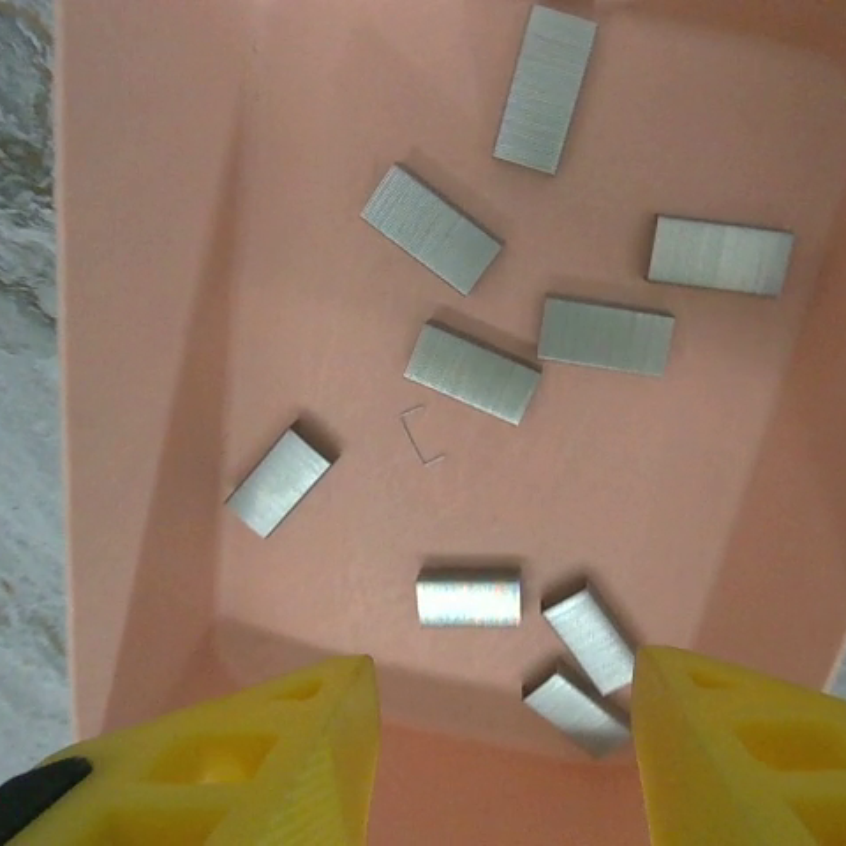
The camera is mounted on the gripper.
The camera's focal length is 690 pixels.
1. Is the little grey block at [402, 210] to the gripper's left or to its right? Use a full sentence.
The lateral correction needed for the little grey block at [402, 210] is to the left.
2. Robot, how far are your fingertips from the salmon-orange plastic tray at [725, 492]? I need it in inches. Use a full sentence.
The distance separating the salmon-orange plastic tray at [725, 492] from the fingertips is 3.0 inches.
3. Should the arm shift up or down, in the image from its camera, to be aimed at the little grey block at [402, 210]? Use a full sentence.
In this camera frame, the fingers aim at the little grey block at [402, 210] once they move up.
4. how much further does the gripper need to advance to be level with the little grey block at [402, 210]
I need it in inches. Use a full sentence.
The along-axis distance from the fingertips to the little grey block at [402, 210] works out to 2.6 inches.
